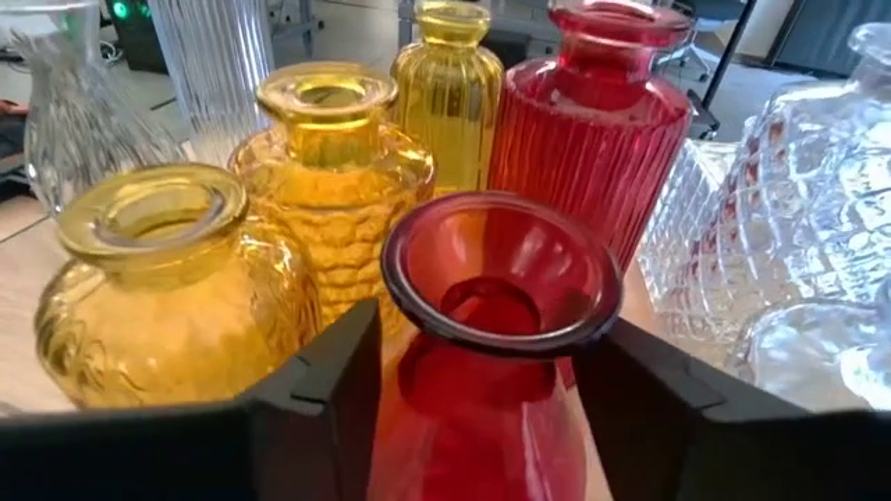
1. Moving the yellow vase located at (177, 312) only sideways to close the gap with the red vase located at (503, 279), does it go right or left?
right
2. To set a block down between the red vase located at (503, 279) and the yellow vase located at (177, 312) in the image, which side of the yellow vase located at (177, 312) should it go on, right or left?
right
